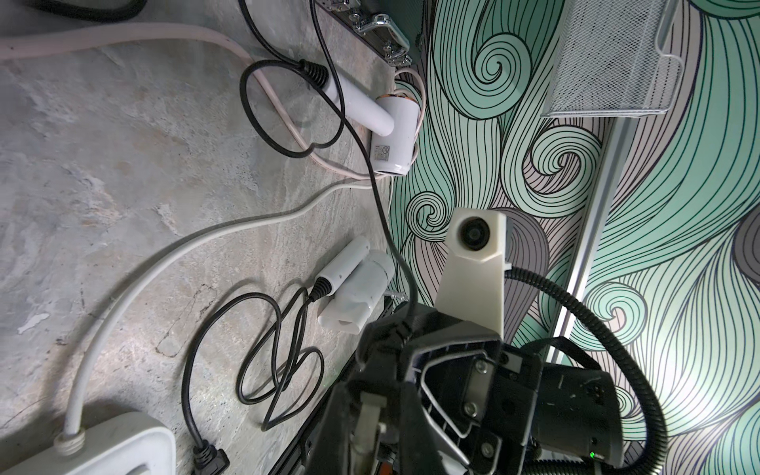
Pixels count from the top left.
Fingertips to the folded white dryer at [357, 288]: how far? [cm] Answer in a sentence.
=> The folded white dryer at [357, 288] lies roughly 30.9 cm from the fingertips.
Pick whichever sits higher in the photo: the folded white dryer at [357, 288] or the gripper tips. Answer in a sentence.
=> The folded white dryer at [357, 288] is higher in the photo.
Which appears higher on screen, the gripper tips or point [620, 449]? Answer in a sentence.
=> In the image, the gripper tips appear higher than point [620, 449].
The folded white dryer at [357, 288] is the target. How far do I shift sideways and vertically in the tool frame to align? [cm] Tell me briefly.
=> Shift 2.6 cm left and 15.2 cm down.
